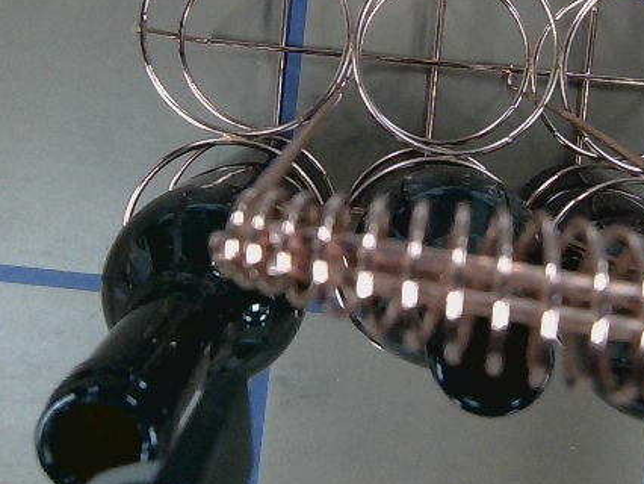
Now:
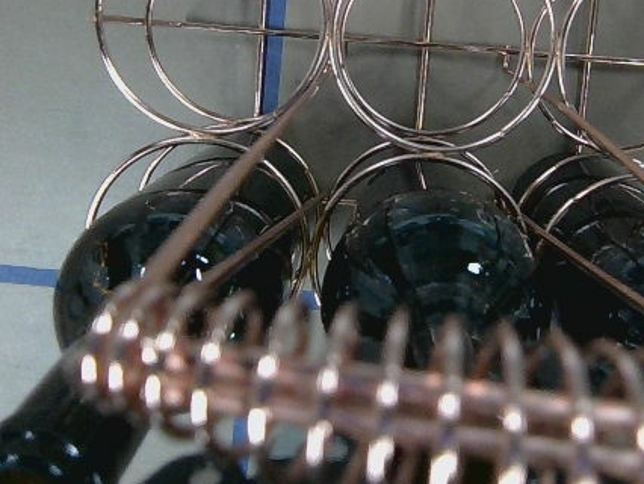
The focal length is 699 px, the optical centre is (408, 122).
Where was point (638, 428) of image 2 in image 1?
moved
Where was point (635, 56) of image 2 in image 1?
[631, 76]
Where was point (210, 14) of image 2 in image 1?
[234, 32]
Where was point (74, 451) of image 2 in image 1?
[145, 386]
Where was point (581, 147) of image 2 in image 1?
[580, 157]
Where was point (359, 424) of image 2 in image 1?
moved
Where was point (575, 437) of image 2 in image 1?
moved
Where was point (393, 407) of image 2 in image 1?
moved
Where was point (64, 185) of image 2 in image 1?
[91, 191]
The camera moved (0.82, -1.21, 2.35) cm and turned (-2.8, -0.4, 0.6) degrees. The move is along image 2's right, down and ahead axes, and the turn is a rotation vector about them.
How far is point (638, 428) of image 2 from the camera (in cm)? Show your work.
In image 1: it moved, so can't triangulate
Estimated depth ≈ 11.3 cm
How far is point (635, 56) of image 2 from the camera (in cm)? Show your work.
In image 1: (631, 76)
Lens distortion: small
Corrected for the turn = (631, 76) rotated by (2.8, 0.4, -0.6) degrees = (637, 39)
Parallax in y = 39 - 56 = -17 px
Pixels from centre = 39 - 122 = -83 px
Depth = (focal length * move down - pixels from centre * move ahead) / parallax = (699 * (-1.21) - (-83) * 2.35) / (-17) = (-845.79 - (-195.05)) / (-17) = -650.74 / (-17) = 38.3 cm
